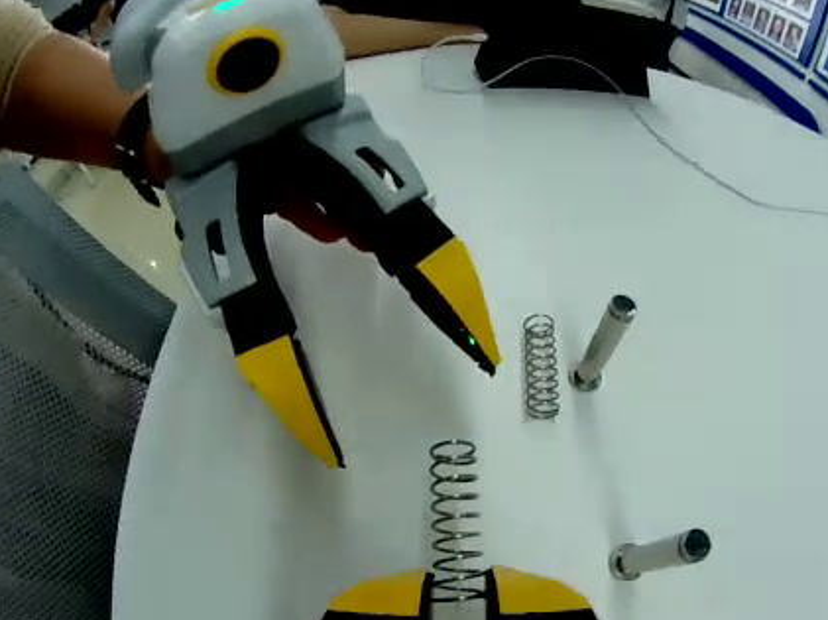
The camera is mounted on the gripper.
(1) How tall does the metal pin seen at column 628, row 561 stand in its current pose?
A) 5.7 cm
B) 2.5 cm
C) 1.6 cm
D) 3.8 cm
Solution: A
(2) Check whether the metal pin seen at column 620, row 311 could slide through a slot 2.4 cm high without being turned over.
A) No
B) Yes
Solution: A
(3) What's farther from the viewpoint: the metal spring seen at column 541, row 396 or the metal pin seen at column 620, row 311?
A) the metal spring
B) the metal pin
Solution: A
